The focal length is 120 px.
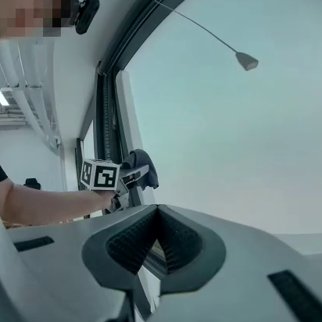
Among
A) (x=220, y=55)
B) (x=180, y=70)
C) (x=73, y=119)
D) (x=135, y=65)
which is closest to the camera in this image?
(x=220, y=55)

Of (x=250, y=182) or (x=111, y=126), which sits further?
(x=111, y=126)

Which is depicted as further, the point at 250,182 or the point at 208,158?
the point at 208,158

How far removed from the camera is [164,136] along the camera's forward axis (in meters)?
0.387

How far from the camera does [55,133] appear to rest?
208.3cm

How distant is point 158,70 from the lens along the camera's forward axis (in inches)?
13.61

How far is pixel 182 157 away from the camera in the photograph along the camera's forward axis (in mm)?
353

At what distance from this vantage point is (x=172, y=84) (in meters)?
0.323

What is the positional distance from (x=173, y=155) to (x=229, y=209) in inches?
8.77

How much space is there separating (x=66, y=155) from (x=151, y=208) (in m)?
2.798

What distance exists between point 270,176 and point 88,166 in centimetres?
40.9

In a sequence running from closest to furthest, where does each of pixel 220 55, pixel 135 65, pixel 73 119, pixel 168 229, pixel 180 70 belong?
1. pixel 168 229
2. pixel 220 55
3. pixel 180 70
4. pixel 135 65
5. pixel 73 119

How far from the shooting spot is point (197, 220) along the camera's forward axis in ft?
0.253

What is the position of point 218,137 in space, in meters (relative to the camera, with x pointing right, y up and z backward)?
(0.140, 0.056, -0.266)

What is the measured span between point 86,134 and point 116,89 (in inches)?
47.88

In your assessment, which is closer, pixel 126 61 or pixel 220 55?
pixel 220 55

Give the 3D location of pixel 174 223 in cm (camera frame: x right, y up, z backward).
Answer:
(1.0, -4.7, -8.2)

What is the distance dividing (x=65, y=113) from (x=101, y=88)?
0.763m

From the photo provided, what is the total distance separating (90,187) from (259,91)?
421mm

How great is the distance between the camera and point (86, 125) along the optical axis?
119.3 cm

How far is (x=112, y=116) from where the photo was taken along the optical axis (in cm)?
48.1

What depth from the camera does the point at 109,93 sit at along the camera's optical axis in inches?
18.41

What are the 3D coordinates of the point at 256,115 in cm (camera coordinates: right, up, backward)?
(19.7, 9.0, -19.2)
